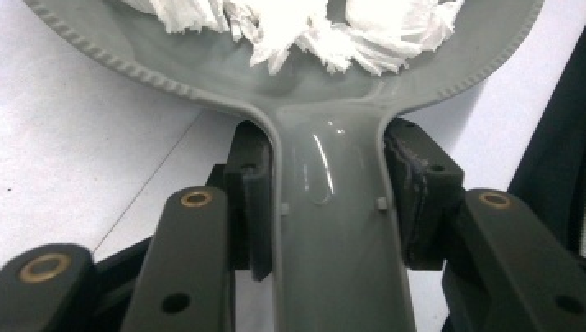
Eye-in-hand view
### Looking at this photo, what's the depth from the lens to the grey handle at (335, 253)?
Approx. 8.2 centimetres

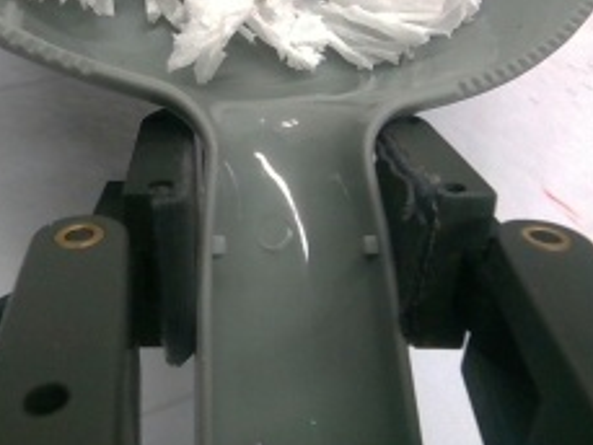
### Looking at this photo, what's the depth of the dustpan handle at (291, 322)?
Approx. 8.1 centimetres

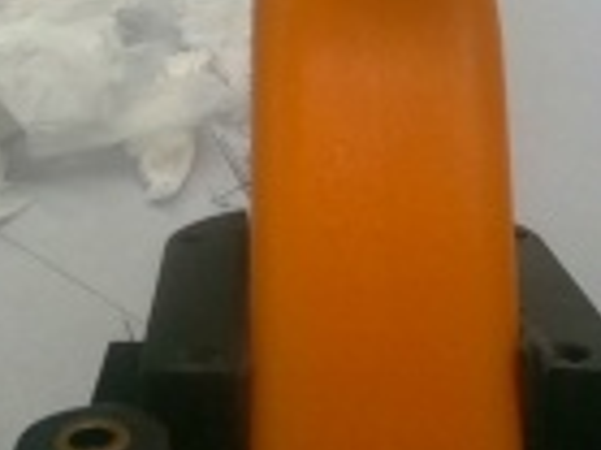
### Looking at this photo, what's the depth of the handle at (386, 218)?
Approx. 8.0 centimetres

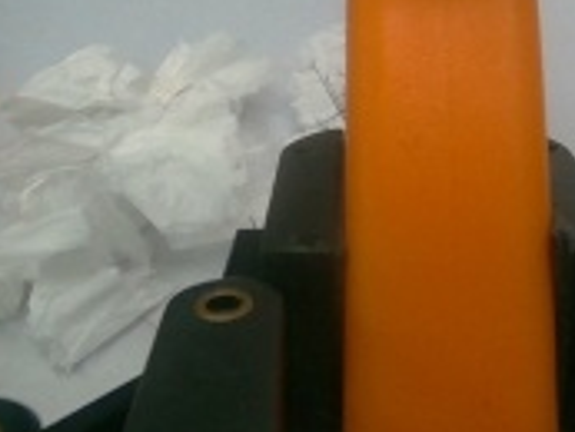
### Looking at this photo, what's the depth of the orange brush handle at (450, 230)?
Approx. 7.8 centimetres

